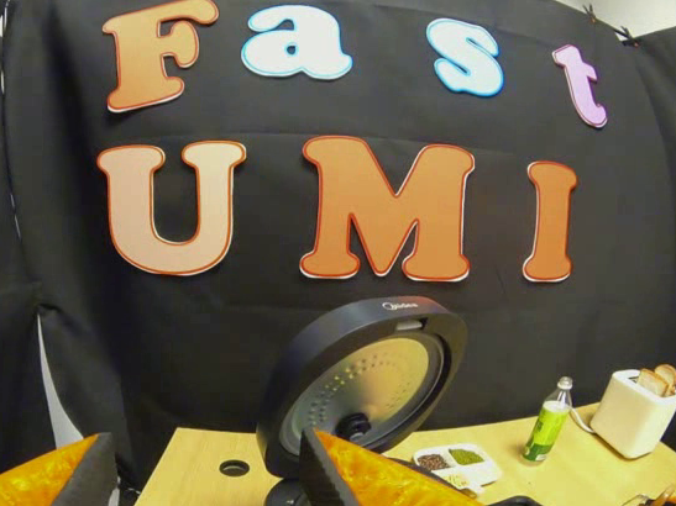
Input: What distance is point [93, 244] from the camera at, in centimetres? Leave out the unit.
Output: 82.1
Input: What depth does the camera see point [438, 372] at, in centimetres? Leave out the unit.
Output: 45.0
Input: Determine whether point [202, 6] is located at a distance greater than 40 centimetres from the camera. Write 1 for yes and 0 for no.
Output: 1
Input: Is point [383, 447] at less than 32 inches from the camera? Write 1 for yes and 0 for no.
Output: 1
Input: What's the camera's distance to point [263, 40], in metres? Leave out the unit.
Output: 0.763
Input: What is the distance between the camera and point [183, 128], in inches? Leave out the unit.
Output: 29.9
